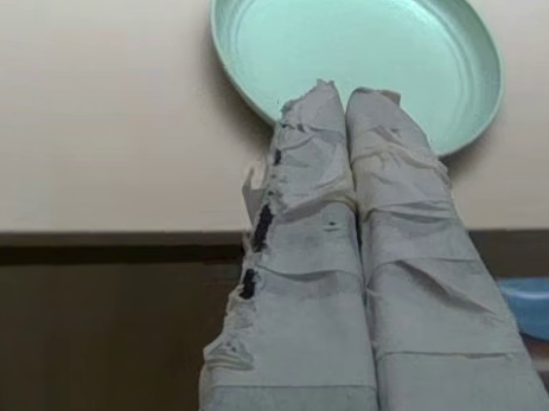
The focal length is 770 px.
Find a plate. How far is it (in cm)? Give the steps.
Pixel: (350, 10)
Edge pixels: (210, 13), (502, 65)
Span in pixels = √((502 − 210)² + (65 − 13)²) = 297 px
Real span ≈ 19.6 cm
Depth = focal length × real span ÷ span in pixels = 770 × 19.6 ÷ 297 = 50.8 cm
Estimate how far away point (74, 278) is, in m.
0.434
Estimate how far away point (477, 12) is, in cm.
53.5
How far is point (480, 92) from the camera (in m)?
0.506
